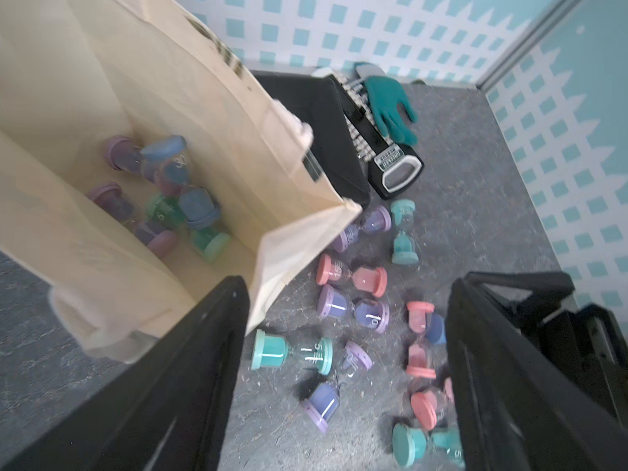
Say the depth of the spot at <81, 44>.
About 231 millimeters

How far into the scene is the spot at <168, 79>, counting from the camera?
About 217 millimeters

Need depth of the spot at <581, 229> from the camera.
About 565 millimeters

The spot at <38, 360> is it farther from camera than the spot at <358, 33>? (Y/N)
N

Can you tell me which is farther away, the spot at <226, 303> or the spot at <35, 417>?
The spot at <35, 417>

In three-dimensional space, how far apart are the spot at <38, 360> and the spot at <226, 303>?
About 374 millimeters

